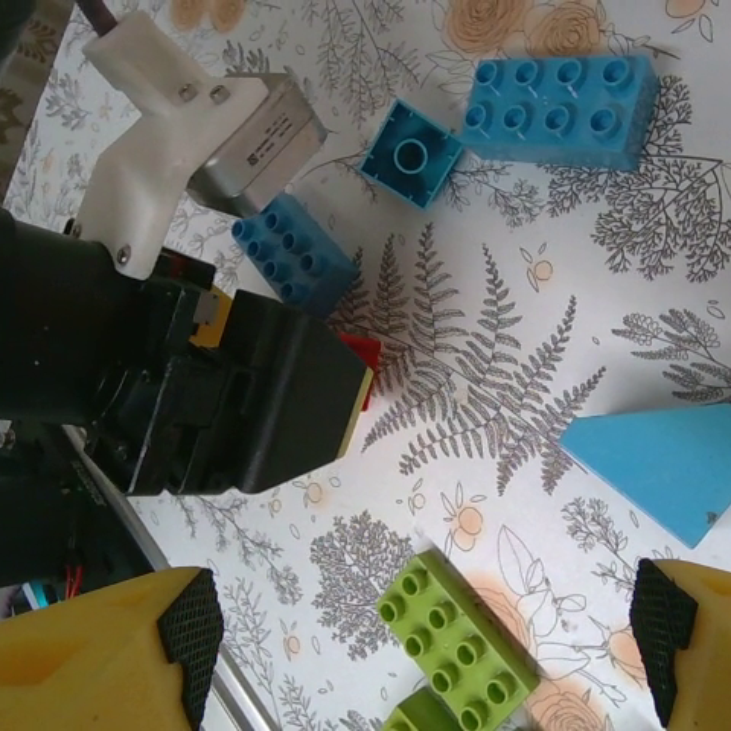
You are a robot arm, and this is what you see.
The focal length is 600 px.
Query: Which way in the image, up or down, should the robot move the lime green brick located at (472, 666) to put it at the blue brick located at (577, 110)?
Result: up
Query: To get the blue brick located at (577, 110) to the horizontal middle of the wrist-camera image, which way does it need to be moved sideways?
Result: left
